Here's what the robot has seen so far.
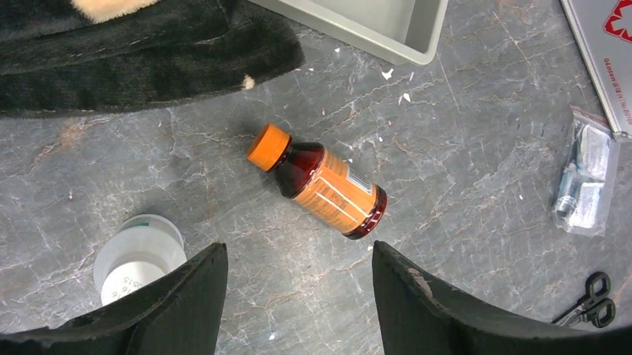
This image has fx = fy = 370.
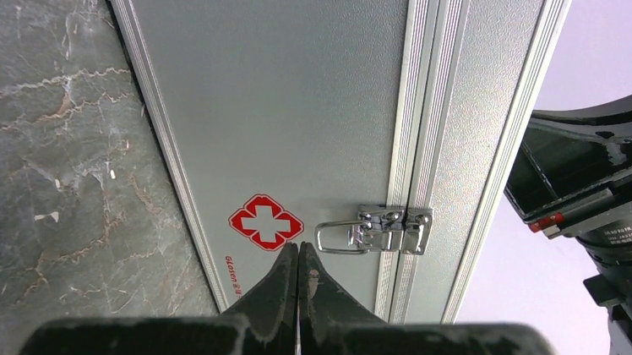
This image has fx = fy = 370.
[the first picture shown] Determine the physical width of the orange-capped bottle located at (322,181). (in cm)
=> About 4.1 centimeters.
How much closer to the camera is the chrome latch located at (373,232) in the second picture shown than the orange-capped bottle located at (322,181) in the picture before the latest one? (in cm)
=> 5.6 centimeters.
